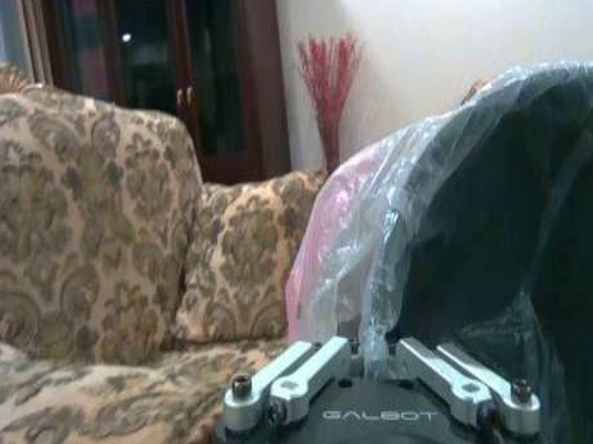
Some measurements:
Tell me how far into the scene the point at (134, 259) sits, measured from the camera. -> The depth is 1.15 m.
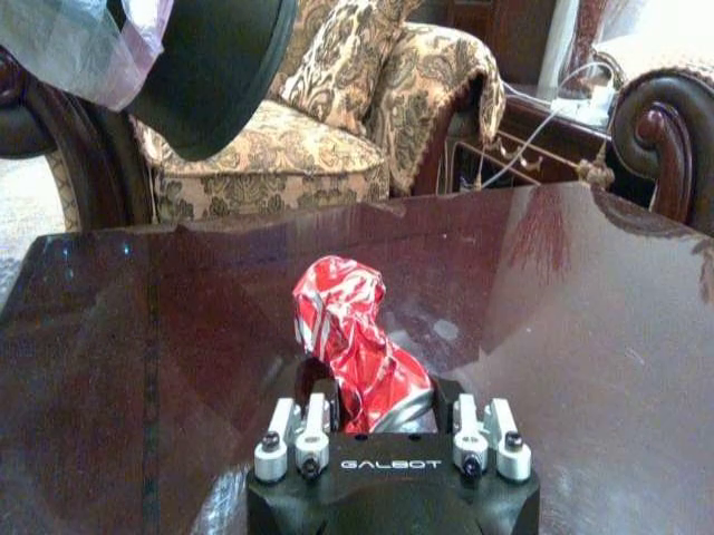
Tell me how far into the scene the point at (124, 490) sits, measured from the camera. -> The depth is 0.17 m.
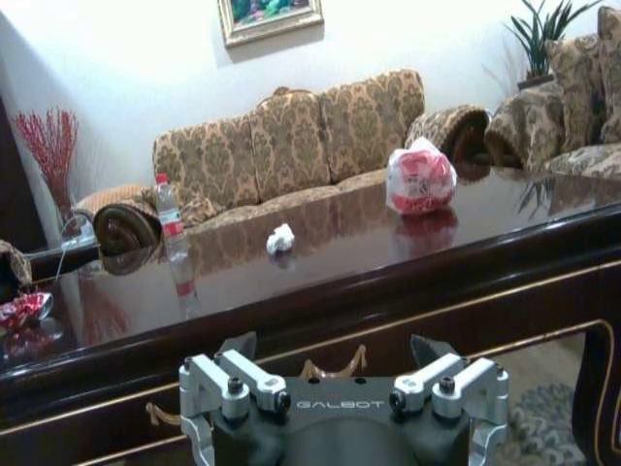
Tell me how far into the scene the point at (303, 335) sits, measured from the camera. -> The depth is 0.58 m.
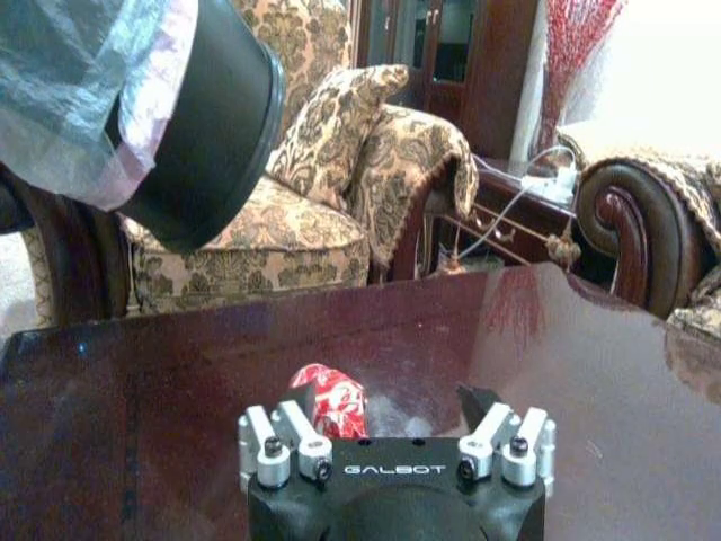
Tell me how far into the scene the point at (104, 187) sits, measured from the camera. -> The depth is 0.30 m.
